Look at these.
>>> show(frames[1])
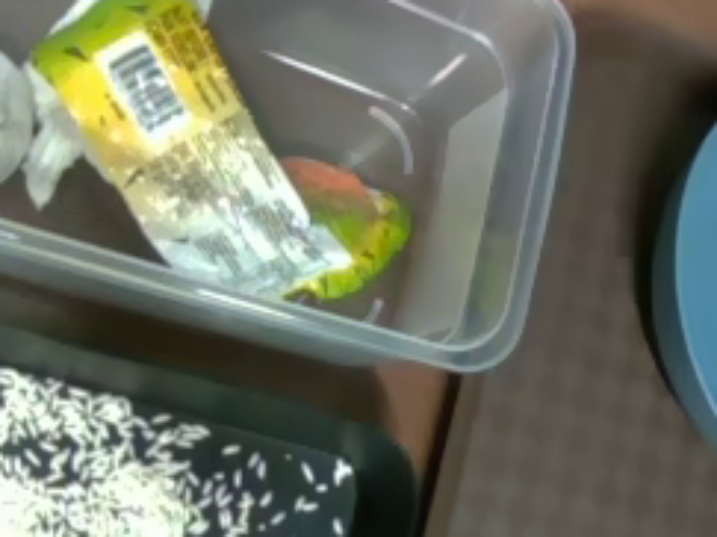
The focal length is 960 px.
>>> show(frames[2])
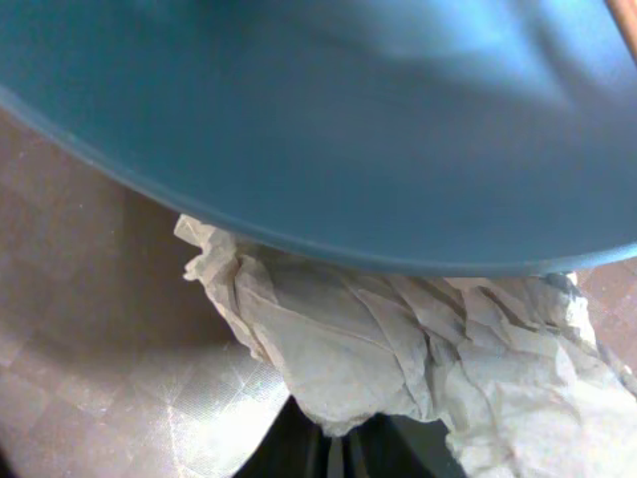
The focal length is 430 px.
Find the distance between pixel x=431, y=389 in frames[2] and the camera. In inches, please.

2.9

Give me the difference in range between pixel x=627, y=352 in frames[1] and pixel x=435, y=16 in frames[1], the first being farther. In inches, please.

2.9

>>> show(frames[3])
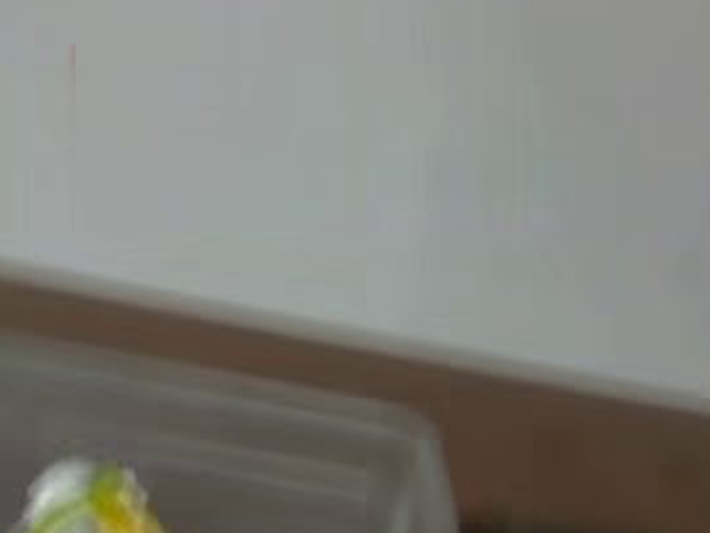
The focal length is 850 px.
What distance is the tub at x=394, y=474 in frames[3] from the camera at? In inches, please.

14.5

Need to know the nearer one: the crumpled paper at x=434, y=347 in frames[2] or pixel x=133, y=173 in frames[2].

pixel x=133, y=173 in frames[2]

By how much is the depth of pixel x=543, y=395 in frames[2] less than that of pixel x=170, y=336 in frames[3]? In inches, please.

21.1

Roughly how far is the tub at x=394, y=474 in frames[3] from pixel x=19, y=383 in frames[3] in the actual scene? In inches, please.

6.4

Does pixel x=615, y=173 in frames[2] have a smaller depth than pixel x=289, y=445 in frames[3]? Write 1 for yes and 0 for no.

1

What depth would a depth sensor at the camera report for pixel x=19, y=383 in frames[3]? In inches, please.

14.3

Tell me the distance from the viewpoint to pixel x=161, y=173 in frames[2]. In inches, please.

2.2

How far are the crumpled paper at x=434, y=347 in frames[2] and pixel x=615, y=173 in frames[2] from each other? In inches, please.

1.9

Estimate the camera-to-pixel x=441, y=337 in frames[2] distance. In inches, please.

3.0

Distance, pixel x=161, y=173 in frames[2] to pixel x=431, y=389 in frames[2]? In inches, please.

2.2

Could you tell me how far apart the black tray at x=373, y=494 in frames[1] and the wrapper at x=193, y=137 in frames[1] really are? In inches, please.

5.8

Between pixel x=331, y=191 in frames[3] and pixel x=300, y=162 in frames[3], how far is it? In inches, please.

1.2

